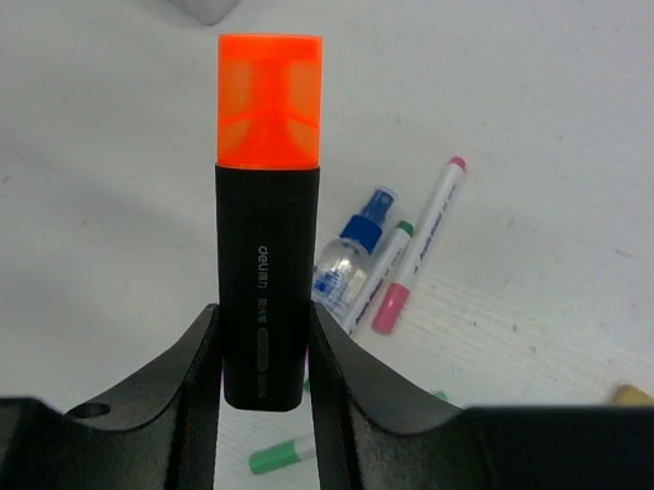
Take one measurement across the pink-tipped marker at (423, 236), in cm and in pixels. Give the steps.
Real size ≈ 12.5 cm
Endpoints: (379, 332), (460, 158)
Size in the image = √((460 - 379)² + (332 - 158)²) = 192 px
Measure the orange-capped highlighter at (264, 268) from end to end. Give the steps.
Real size ≈ 9.8 cm
Endpoints: (261, 409), (271, 34)
Size in the image = √((271 - 261)² + (409 - 34)²) = 375 px
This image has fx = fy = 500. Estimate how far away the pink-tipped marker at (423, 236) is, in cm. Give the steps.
Depth = focal length × real size / size in the image = 500 × 12.5 / 192 = 32.6 cm
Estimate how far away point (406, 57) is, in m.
0.36
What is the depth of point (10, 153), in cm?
42.5
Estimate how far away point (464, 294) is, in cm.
30.1
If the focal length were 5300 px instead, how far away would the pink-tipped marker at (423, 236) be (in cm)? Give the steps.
Depth = focal length × real size / size in the image = 5300 × 12.5 / 192 = 345.1 cm
